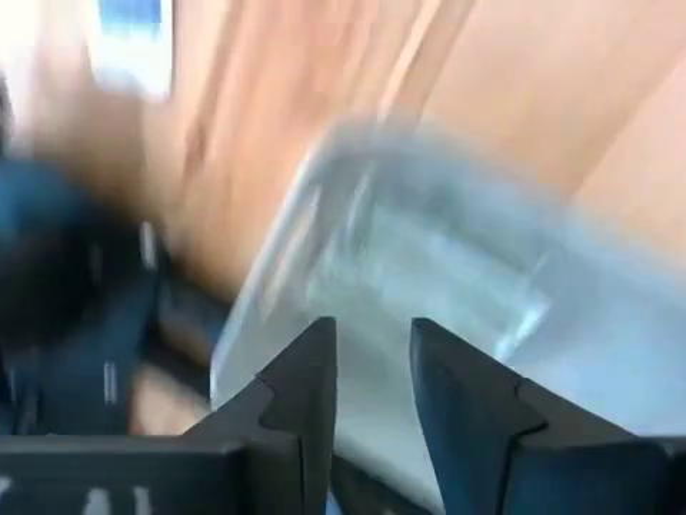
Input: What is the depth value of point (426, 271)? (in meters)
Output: approx. 0.224m
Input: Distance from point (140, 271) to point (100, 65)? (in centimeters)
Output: approx. 10.9cm
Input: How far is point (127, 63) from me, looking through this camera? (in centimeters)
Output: approx. 23.3cm
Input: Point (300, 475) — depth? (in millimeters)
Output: approx. 59mm
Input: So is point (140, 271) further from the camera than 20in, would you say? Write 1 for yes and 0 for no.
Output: 0
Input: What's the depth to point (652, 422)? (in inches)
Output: approx. 8.7in
